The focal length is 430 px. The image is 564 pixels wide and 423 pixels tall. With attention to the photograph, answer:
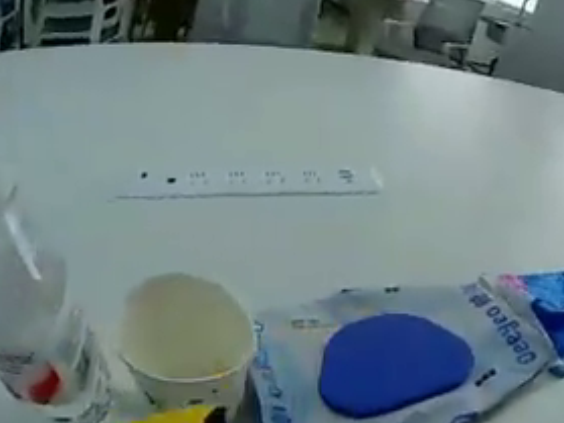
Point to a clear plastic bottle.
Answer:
(19, 316)

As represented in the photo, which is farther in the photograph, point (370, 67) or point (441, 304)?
point (370, 67)

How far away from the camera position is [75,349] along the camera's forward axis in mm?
171

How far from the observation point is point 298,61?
2.807 feet

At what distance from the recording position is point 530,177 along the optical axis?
548 millimetres

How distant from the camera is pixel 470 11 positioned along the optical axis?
2533 mm

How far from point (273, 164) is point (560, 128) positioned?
69.2 cm

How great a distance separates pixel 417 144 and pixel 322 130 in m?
0.138

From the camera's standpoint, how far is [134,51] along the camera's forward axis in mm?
820

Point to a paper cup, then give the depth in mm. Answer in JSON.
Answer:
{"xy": [184, 339], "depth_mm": 214}

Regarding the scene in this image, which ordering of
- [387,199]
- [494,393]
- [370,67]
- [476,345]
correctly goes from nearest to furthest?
[494,393] < [476,345] < [387,199] < [370,67]

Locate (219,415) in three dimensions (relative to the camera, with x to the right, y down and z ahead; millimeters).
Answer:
(-21, 56, 111)

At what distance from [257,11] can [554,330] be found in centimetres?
150.6

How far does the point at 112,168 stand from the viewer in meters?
0.453

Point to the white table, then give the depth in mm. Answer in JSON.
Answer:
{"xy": [427, 108], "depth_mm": 719}

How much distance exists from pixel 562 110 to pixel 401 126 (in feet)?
2.063

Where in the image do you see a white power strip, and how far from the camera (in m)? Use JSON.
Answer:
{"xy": [249, 179], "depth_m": 0.460}

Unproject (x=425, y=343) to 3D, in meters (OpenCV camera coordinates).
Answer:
(0.096, 0.092, 0.273)

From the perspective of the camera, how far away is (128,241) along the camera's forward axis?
36.0cm

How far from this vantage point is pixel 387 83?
31.74 inches
